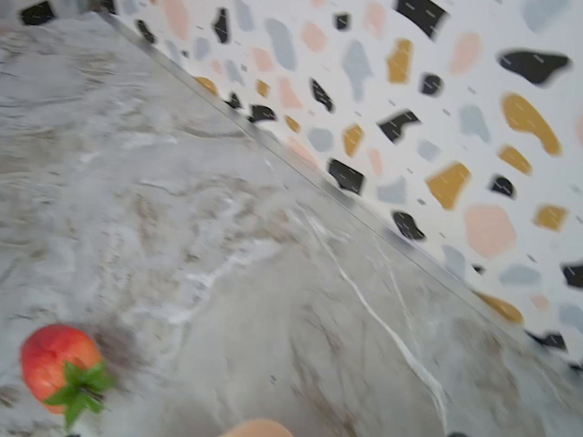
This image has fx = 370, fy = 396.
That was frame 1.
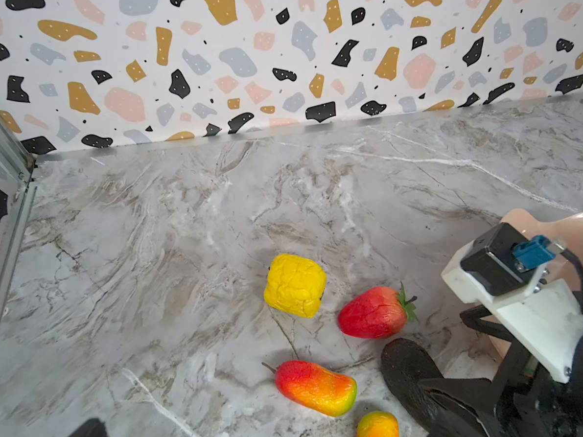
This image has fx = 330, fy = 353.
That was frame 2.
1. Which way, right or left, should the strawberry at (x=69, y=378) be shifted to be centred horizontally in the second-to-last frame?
right
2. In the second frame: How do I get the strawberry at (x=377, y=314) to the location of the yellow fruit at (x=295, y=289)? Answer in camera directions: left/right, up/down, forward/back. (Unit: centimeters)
left by 9.0 centimetres, up by 2.5 centimetres, back by 0.2 centimetres
